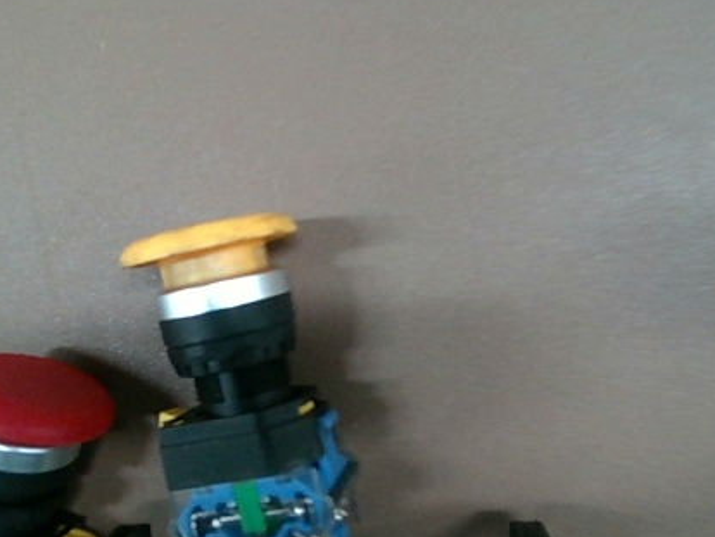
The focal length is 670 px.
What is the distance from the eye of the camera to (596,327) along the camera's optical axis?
152mm

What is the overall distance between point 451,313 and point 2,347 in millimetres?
123

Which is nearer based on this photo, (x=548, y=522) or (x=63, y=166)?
(x=548, y=522)

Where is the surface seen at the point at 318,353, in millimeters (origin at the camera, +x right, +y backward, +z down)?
(-10, -166, 21)

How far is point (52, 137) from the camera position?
181mm

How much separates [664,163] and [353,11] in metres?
0.08

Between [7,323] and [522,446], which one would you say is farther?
[7,323]

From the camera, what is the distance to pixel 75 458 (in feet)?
0.53

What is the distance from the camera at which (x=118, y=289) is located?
0.18 metres

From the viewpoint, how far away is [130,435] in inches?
6.93

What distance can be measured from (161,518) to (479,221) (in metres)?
0.11

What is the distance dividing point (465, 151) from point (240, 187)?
0.06 metres

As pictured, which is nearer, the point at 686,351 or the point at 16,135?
the point at 686,351

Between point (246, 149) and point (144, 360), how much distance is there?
0.06m

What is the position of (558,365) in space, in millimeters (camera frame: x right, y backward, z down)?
(47, -153, 23)

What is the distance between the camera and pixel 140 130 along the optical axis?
0.577 feet

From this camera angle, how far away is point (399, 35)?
0.531ft

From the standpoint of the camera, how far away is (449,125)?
15.9cm

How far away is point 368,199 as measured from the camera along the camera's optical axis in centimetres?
16.3

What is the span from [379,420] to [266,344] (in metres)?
0.04

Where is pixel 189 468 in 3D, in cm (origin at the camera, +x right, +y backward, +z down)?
(-3.6, -14.0, 4.2)
